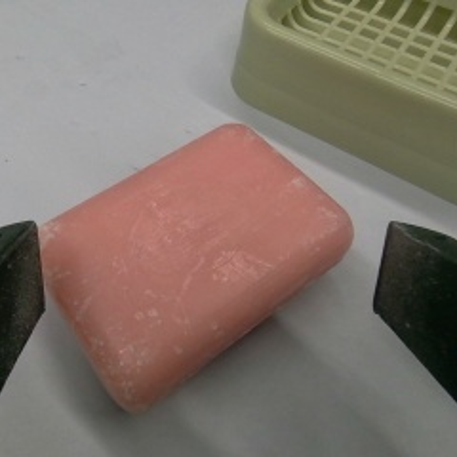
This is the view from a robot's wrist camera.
**Question:** If you kept only the pixel columns with index below width / 2, would the part of the slatted soap dish at [408, 101] still be visible?
A: yes
B: no
**Answer:** B

**Question:** Would the part of the slatted soap dish at [408, 101] survive a crop that discards the left half of the image?
A: yes
B: no
**Answer:** A

